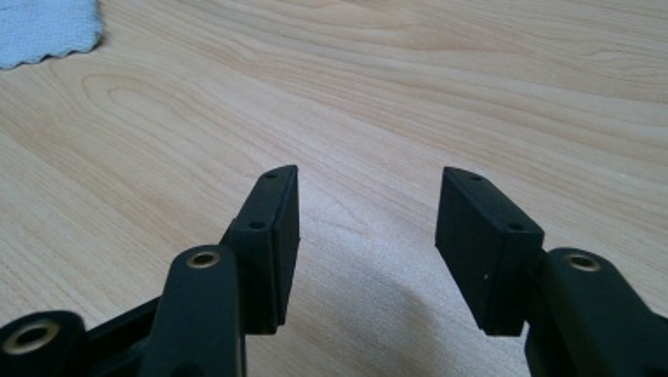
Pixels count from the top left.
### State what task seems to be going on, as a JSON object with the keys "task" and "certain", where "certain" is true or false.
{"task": "possibly moving to pick up or handle the light blue cloth on the wooden surface", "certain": false}

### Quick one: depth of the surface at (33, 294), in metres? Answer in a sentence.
I'd estimate 0.127 m.

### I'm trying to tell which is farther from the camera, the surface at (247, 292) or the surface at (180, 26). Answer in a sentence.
The farther one is the surface at (180, 26).

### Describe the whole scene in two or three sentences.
A black two-fingered gripper is held open above a light wood-grain surface. A piece of light blue cloth with a wavy edge is partly visible in the top left corner. The rest of the surface in view is bare.

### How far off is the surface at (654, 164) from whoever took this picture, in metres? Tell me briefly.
0.150 m.

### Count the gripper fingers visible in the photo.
Two

